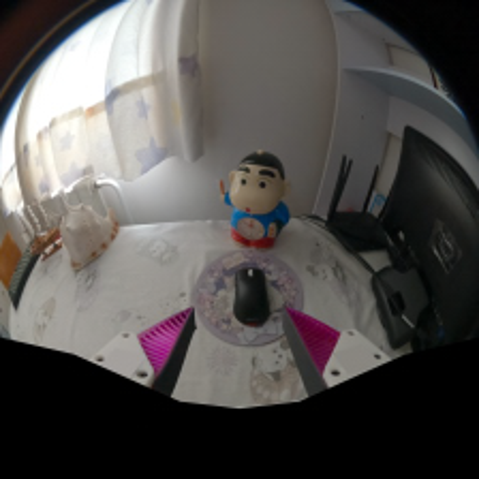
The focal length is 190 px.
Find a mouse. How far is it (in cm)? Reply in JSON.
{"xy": [251, 302], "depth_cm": 32.4}
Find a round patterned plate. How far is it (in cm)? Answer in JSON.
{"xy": [212, 298], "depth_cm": 36.4}
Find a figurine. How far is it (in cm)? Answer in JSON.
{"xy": [257, 184], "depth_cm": 33.5}
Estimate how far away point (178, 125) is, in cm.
47.9
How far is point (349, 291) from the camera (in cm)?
37.3
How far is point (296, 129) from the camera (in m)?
0.555
